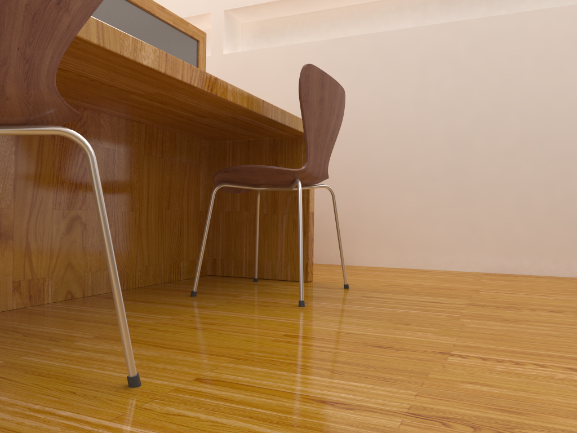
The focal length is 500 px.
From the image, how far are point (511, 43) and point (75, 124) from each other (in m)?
1.94

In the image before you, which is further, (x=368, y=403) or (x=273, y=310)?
(x=273, y=310)

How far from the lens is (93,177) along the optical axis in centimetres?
68

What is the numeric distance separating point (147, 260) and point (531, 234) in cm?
169

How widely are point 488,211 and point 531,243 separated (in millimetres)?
232

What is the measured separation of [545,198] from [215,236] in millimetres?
1482

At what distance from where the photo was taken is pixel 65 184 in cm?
141

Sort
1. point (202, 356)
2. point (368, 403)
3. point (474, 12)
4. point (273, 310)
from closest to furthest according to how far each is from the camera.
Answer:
point (368, 403) → point (202, 356) → point (273, 310) → point (474, 12)

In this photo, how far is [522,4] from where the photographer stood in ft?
8.19

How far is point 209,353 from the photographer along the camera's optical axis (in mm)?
892

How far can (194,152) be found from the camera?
1980 millimetres

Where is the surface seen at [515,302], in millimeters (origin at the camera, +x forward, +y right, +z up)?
(1501, 681, -258)

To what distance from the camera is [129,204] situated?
5.42 feet

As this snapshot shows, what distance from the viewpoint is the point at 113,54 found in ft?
3.21

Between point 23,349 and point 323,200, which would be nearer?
point 23,349

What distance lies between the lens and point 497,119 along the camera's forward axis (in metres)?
2.34

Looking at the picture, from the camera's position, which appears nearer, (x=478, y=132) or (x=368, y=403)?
(x=368, y=403)

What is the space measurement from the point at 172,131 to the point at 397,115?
1.21 m

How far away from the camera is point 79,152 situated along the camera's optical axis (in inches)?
57.3

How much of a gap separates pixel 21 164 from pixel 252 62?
5.98 feet

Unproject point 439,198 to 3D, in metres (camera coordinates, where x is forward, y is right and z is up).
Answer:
(2.44, 0.74, 0.09)

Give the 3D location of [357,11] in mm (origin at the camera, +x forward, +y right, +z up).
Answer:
(2849, 394, 1168)

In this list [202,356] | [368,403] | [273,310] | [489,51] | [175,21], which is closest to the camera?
[368,403]
